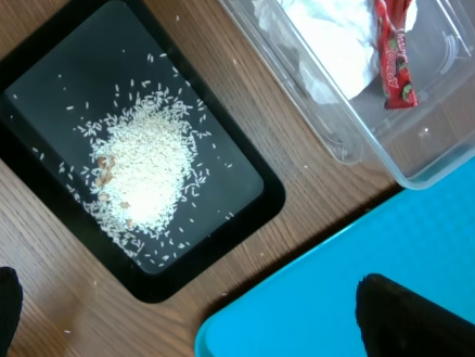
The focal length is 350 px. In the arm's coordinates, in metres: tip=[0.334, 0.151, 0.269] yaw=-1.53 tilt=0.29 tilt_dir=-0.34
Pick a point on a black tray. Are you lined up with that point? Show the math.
Black tray: pixel (82, 56)
Where the gripper would land: (162, 145)
Error right in the picture: about -0.077 m
Error up in the picture: about 0.087 m
Picture right, in the arm's axes = (cos(yaw), sin(yaw)) = (cos(-1.53), sin(-1.53)) = (0.041, -0.999)
Picture up, in the arm's axes = (-sin(yaw), cos(yaw)) = (0.999, 0.041)
Move = error right * picture right + error up * picture up = -0.077 * (0.041, -0.999) + 0.087 * (0.999, 0.041) = (0.084, 0.080) m
Target = tip + move = (0.334, 0.151) + (0.084, 0.080) = (0.418, 0.231) m
Length of the move = sqrt(0.084^2 + 0.080^2) = 0.116 m
Lined up (within 0.02 m)? 0.116 >= 0.02, so no
